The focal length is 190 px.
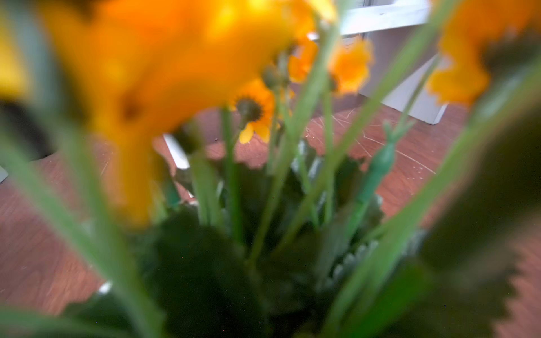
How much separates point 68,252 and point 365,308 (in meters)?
0.23

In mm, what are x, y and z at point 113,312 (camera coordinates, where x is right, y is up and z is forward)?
(-50, -43, 61)

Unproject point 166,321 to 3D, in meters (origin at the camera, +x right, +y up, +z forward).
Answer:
(-0.036, -0.051, 0.068)

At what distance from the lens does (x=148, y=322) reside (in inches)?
2.46

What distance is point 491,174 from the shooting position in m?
0.05

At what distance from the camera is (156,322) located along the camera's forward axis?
0.209ft

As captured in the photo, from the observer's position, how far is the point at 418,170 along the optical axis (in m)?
0.20

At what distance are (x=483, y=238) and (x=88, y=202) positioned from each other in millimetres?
103

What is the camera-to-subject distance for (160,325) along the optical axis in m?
0.06

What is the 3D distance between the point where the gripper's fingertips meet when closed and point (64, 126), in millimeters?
93

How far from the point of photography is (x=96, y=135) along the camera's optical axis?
5.1cm

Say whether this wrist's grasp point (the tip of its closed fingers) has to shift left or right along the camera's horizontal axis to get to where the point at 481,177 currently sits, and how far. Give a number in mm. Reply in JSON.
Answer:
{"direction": "right", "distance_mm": 54}

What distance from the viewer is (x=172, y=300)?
0.07 meters

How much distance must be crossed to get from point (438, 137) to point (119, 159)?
1.061 feet

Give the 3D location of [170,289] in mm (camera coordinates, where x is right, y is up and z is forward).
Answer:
(-35, -40, 68)

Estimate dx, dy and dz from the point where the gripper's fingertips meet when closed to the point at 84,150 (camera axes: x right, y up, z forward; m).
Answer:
(-0.047, 0.056, -0.047)

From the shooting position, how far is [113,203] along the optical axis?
0.184 ft

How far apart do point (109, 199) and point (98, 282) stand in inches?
5.34

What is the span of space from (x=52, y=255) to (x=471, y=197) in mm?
267

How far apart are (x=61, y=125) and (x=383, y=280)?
0.10 metres

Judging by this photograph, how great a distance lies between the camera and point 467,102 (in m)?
0.07
